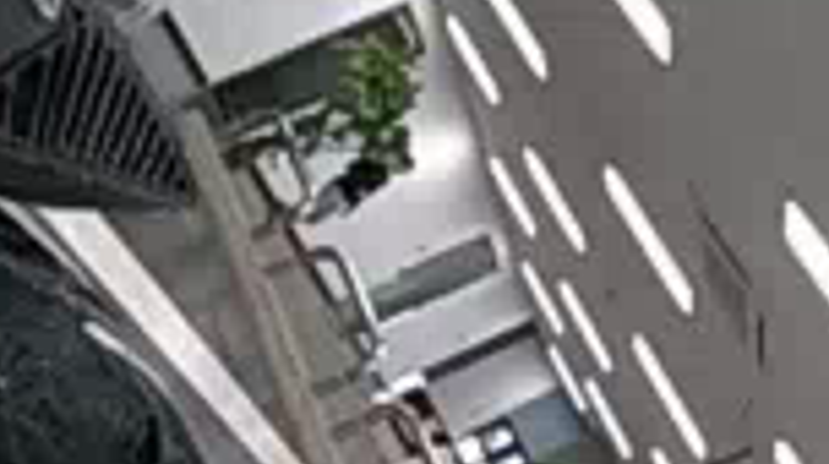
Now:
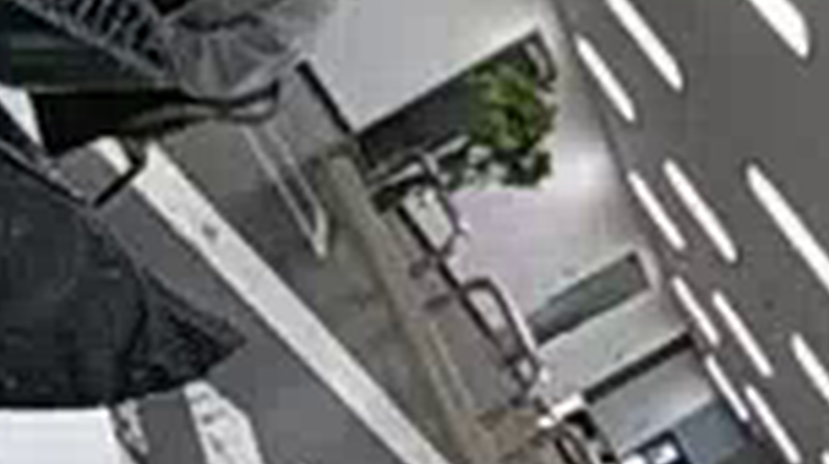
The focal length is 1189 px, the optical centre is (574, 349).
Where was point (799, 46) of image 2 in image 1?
[661, 54]
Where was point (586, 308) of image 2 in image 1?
[433, 286]
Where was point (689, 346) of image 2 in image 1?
[533, 334]
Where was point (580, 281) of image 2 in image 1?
[429, 258]
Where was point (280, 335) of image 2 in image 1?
[108, 290]
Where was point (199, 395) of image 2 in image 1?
hidden
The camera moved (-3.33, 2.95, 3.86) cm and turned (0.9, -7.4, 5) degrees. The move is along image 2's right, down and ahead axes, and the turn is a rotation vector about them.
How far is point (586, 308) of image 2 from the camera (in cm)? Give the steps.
Match in image 1: (433, 286)
Lens distortion: small
Corrected for the turn = (433, 286) rotated by (-0.9, 7.4, -5) degrees = (583, 311)
Shift in x = 583 − 586 = -3 px, too small to triangulate
Estimated depth ≈ 843.5 cm
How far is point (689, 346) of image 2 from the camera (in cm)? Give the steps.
Match in image 1: (533, 334)
Lens distortion: small
Corrected for the turn = (533, 334) rotated by (-0.9, 7.4, -5) degrees = (686, 350)
Shift in y = 350 − 346 = 4 px, too small to triangulate
Estimated depth ≈ 864.4 cm
